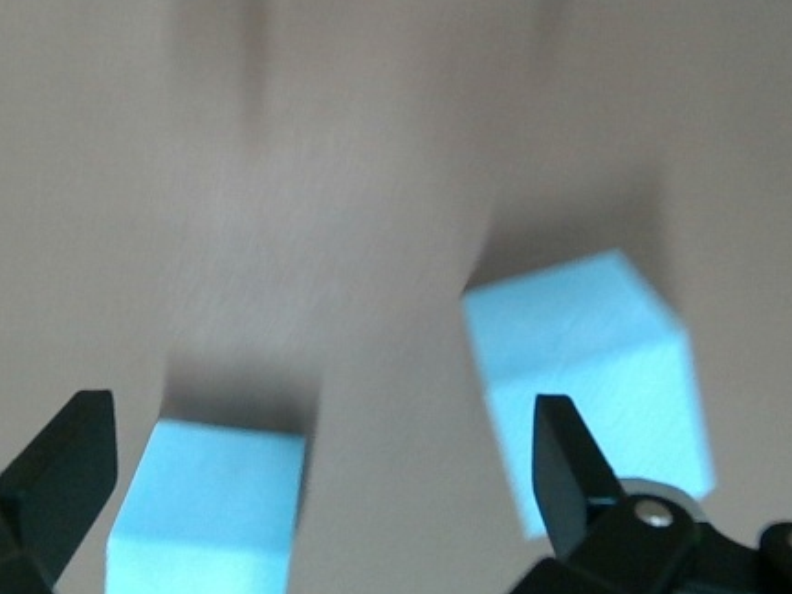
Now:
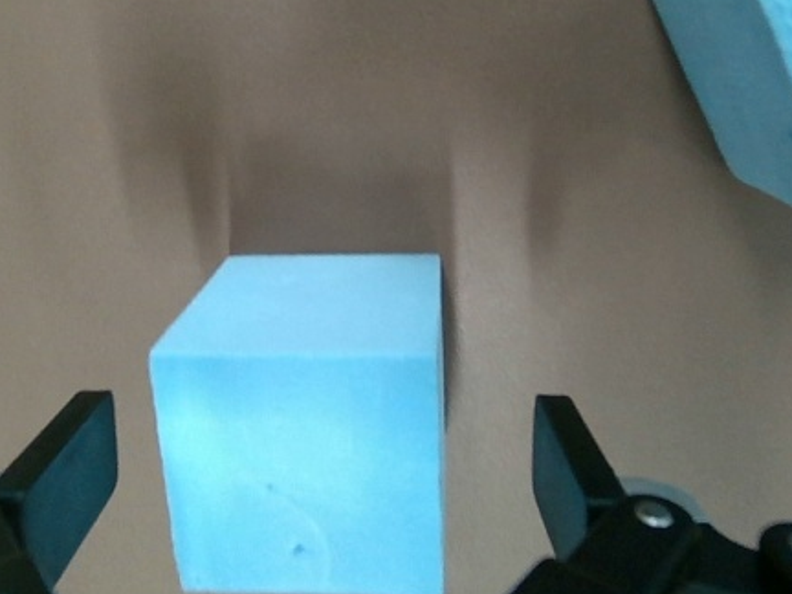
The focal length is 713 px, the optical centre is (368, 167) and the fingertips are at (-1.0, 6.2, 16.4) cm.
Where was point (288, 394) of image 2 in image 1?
[193, 569]
